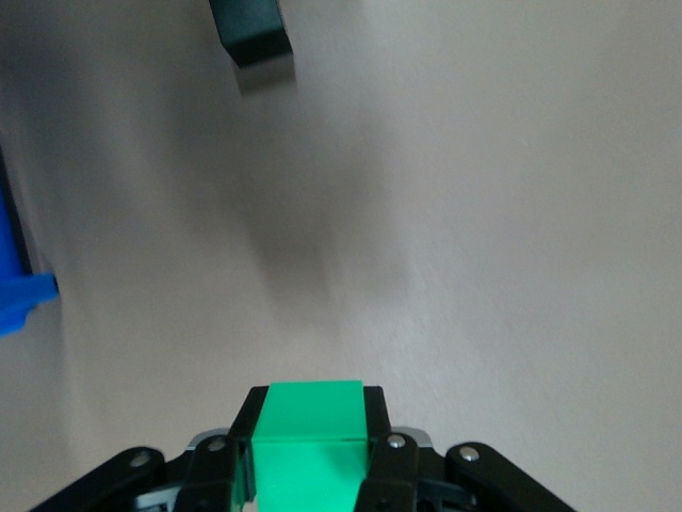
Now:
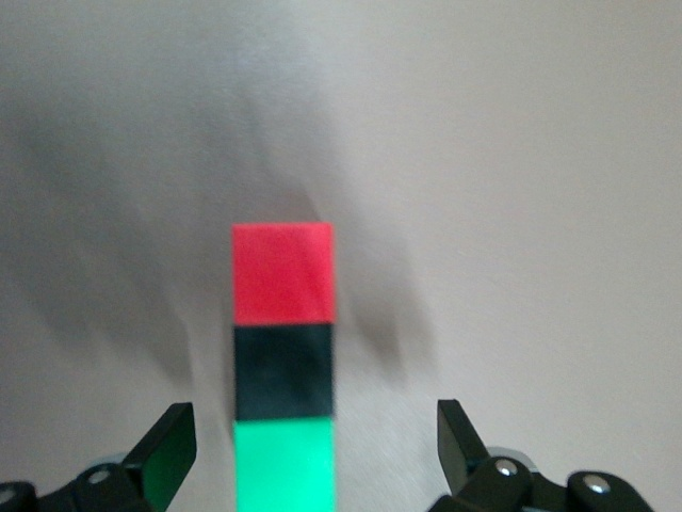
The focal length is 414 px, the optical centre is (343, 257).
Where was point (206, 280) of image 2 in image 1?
out of view
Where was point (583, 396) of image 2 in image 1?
[488, 87]
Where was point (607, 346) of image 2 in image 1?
[513, 50]
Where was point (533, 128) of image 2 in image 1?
out of view
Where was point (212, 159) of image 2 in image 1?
out of view
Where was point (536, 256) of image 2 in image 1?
out of view
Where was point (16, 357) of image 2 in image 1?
[94, 15]
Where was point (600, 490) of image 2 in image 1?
on the gripper
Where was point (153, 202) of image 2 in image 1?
out of view
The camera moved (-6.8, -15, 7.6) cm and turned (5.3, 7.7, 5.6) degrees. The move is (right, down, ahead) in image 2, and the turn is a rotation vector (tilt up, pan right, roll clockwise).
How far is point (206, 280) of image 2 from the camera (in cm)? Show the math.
Same point in image 1: out of view, so can't triangulate
Depth ≈ 17.4 cm
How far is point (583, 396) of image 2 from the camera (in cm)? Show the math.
Same point in image 1: (488, 87)
Lens distortion: small
Corrected for the turn = (488, 87) rotated by (-5.3, -7.7, -5.6) degrees = (410, 125)
Parallax in y = 125 - 396 = -271 px
Pixels from centre = 125 - 257 = -132 px
Depth = (focal length × move down - pixels from centre × move ahead) / parallax = (414 × (-15) - (-132) × 7.6) / (-271) = (-6210 - (-1003.2)) / (-271) = -5206.8 / (-271) = 19.2 cm
